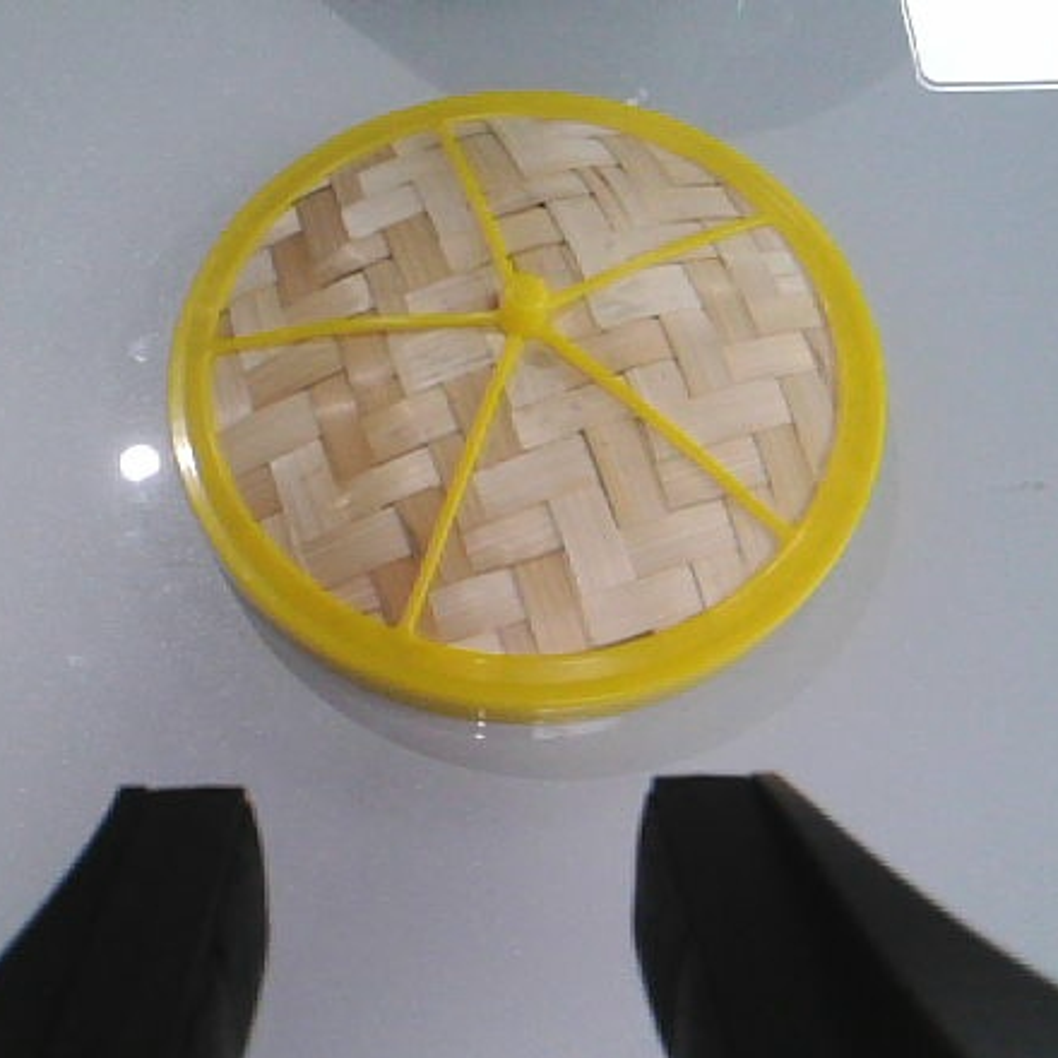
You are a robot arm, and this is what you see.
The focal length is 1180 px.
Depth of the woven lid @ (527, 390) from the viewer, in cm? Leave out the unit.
34.2

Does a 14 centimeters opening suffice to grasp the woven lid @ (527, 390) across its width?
No

